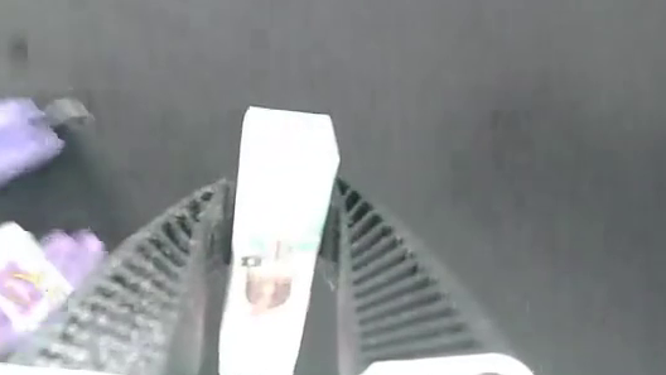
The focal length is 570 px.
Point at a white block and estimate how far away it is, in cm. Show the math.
Pixel: (275, 245)
Edge pixels: (230, 241), (318, 250)
Apparent span = sqrt((318 - 230)^2 + (250 - 241)^2) = 88 px
Physical span: about 1.8 cm
Distance from the camera = focal length * physical span / apparent span = 570 * 1.8 / 88 = 11.7 cm
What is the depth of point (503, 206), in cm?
23.0
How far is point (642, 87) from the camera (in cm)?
23.1
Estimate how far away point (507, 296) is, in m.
0.224
